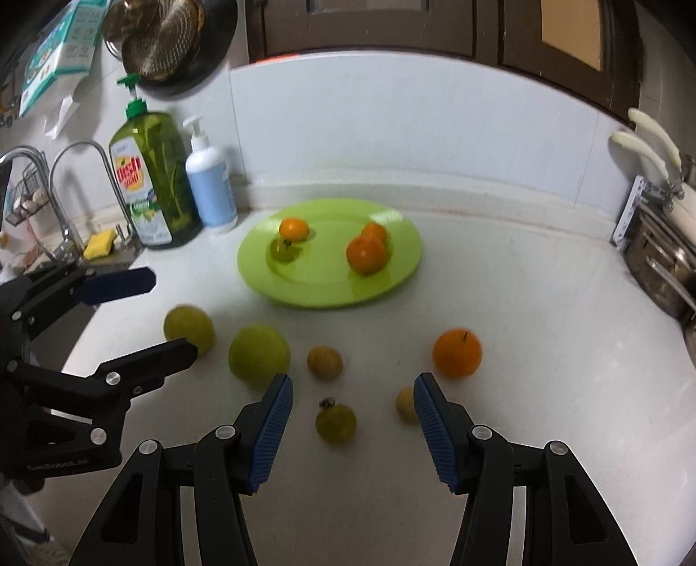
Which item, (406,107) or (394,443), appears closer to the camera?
(394,443)

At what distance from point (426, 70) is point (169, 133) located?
0.368 meters

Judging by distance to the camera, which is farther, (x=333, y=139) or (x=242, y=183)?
(x=242, y=183)

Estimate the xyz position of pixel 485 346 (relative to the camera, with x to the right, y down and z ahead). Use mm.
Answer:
(129, 58, 233)

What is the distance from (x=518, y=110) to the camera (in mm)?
298

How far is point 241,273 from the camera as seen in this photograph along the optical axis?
0.959 feet

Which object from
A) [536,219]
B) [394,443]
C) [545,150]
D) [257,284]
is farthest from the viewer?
[536,219]

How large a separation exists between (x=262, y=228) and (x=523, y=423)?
37.6 cm

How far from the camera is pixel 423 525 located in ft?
0.410

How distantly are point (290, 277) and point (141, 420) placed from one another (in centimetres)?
22.0

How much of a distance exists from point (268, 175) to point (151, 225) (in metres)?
0.208

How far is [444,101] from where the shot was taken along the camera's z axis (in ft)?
1.040

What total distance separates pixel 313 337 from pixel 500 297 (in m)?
0.208

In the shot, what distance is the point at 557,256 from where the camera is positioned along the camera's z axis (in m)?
0.339

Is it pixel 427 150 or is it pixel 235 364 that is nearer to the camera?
pixel 235 364

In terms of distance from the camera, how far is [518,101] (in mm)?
289

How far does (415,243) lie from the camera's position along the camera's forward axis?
323mm

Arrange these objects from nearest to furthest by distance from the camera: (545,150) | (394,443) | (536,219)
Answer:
(394,443) → (545,150) → (536,219)

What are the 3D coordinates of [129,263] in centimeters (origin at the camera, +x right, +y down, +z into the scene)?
(-41.3, -4.7, 40.5)

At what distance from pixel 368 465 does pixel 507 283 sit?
256 mm

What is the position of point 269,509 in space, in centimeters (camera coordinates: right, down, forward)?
(-5.5, 15.2, 13.6)

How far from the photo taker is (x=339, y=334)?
251mm

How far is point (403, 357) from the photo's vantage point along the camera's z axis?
23.0 centimetres
